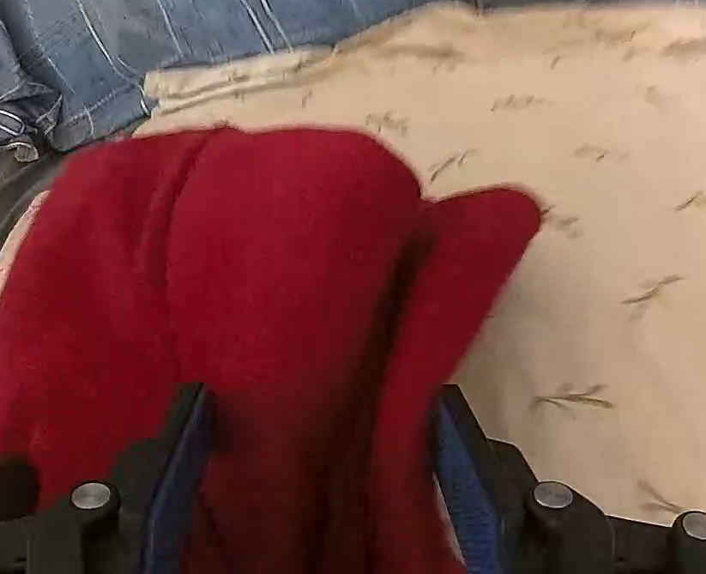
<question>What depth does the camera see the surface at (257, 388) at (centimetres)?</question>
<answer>12.7cm.</answer>
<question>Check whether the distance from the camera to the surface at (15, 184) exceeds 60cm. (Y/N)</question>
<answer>N.</answer>
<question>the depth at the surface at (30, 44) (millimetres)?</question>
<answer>391mm.</answer>
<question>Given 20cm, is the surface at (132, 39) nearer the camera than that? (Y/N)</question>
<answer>N.</answer>
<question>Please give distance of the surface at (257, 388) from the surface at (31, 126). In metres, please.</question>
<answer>0.453m.</answer>
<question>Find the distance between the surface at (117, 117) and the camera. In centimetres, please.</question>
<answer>43.6cm.</answer>
